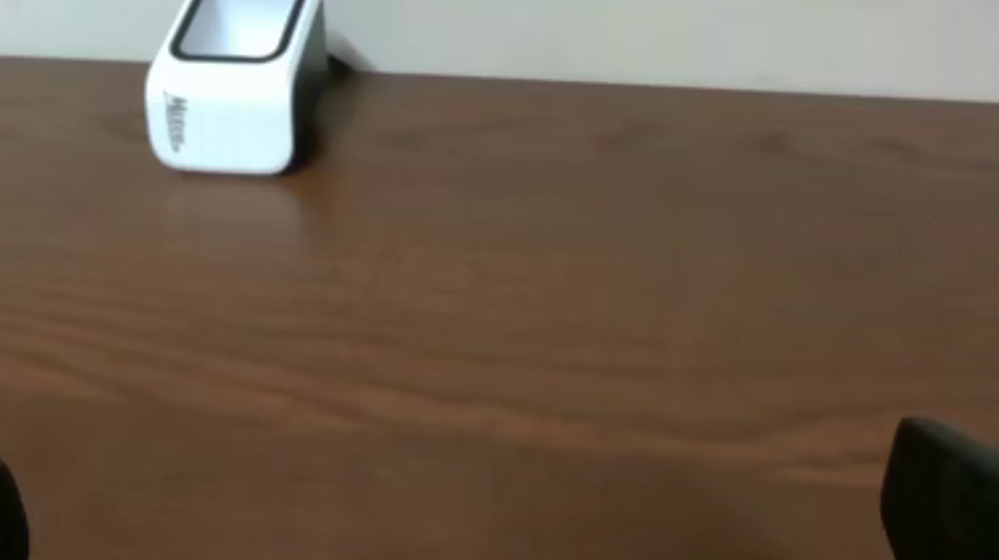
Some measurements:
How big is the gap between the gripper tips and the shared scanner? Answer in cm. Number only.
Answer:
41.0
